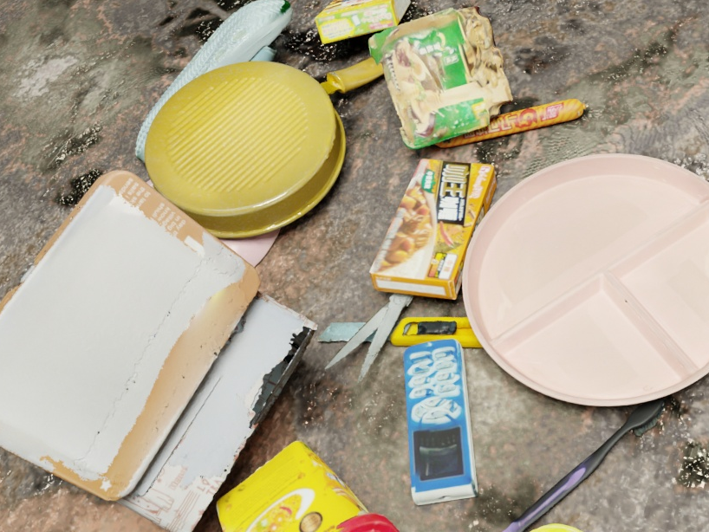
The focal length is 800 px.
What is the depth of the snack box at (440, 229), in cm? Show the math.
Edge pixels: (457, 162), (408, 295)
True size ≈ 12.7 cm
Size in the image = √((457 − 408)² + (295 − 162)²) = 142 px
Distance = focal length × true size ÷ size in the image = 800 × 12.7 ÷ 142 = 71.5 cm
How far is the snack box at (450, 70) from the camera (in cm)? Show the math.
Edge pixels: (422, 17), (465, 134)
True size ≈ 12.4 cm
Size in the image = √((465 − 422)² + (134 − 17)²) = 125 px
Distance = focal length × true size ÷ size in the image = 800 × 12.4 ÷ 125 = 79.4 cm
